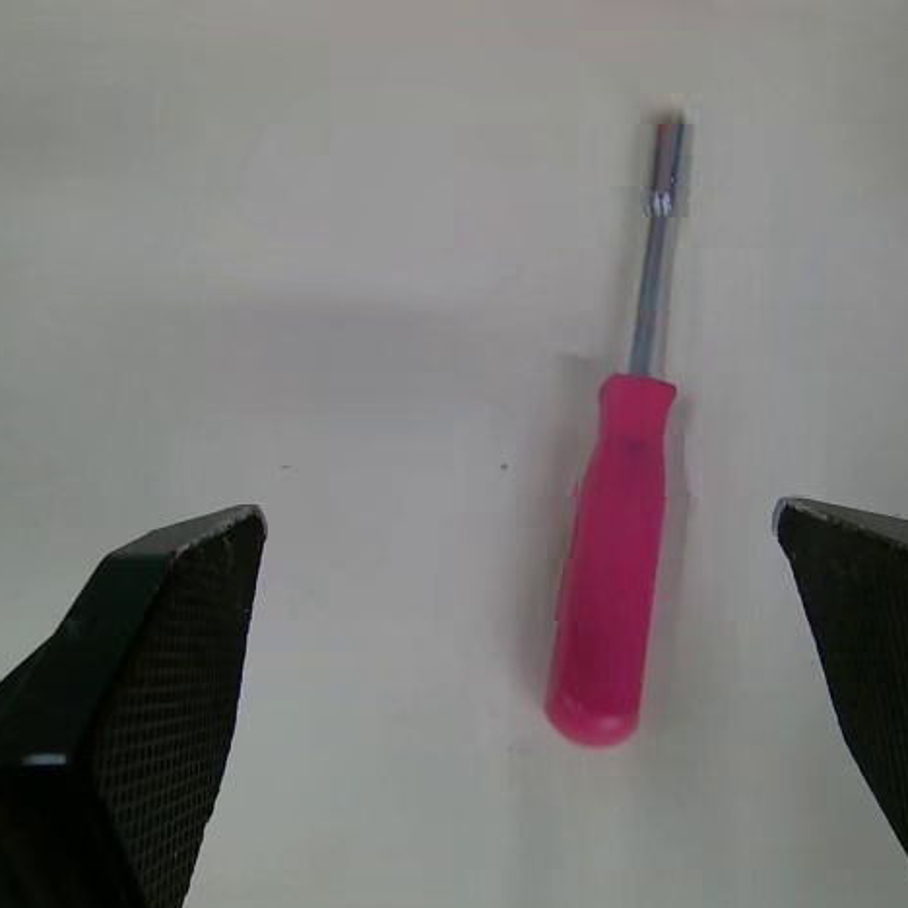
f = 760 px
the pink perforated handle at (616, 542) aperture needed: 0.020 metres.
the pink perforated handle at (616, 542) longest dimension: 0.088 metres.
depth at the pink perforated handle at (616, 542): 0.174 metres.
